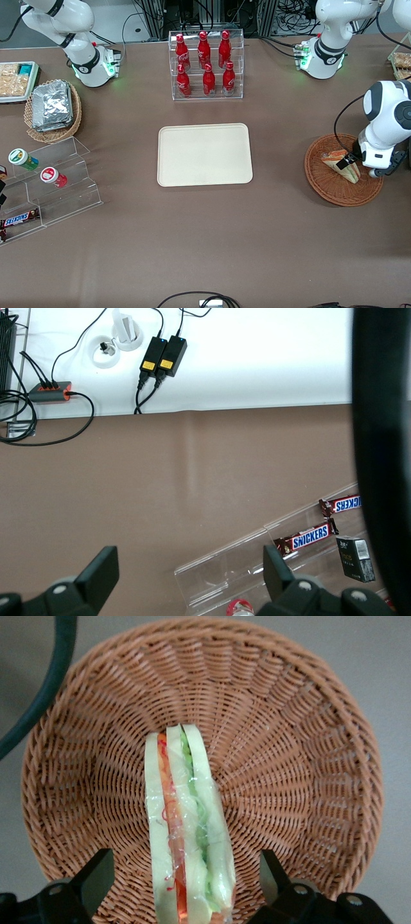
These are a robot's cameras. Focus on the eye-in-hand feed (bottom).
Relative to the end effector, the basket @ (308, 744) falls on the right.
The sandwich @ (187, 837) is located 0.5 in from the end effector's fingertips.
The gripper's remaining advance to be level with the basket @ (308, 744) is 2.8 in.
